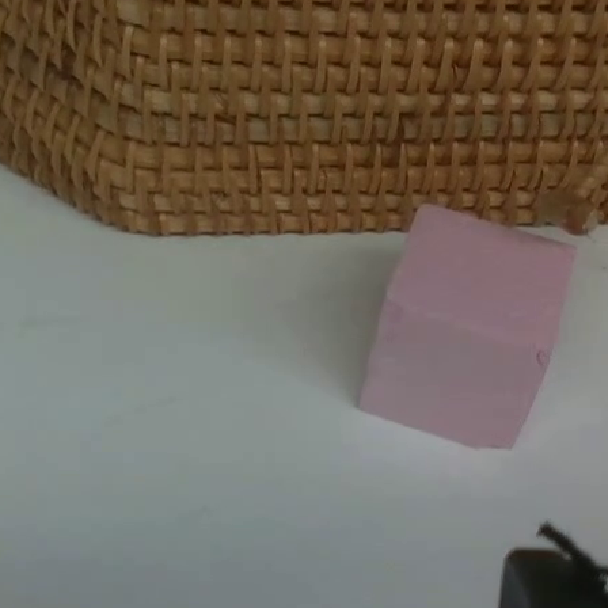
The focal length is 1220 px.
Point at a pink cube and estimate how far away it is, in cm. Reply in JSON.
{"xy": [485, 274], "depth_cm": 25.2}
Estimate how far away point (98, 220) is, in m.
0.30
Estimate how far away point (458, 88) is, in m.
0.28
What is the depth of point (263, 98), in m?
0.27
